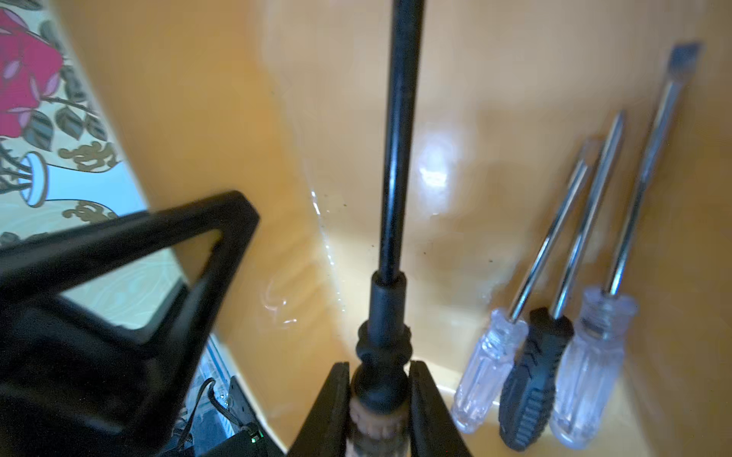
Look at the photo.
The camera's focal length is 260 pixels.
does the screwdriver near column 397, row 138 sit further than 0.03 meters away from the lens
Yep
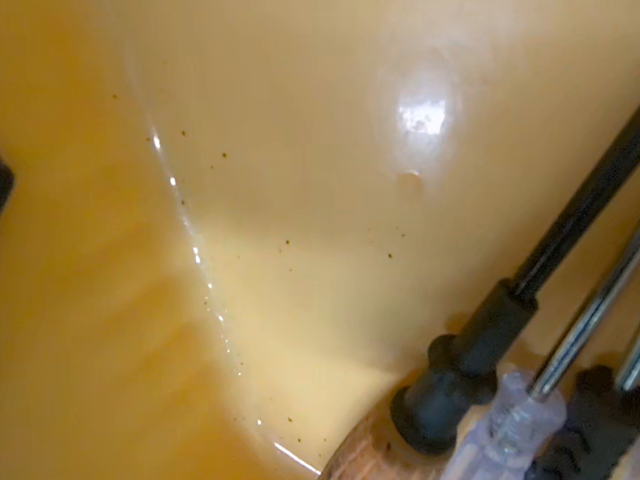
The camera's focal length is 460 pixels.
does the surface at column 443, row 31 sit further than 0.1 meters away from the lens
Nope
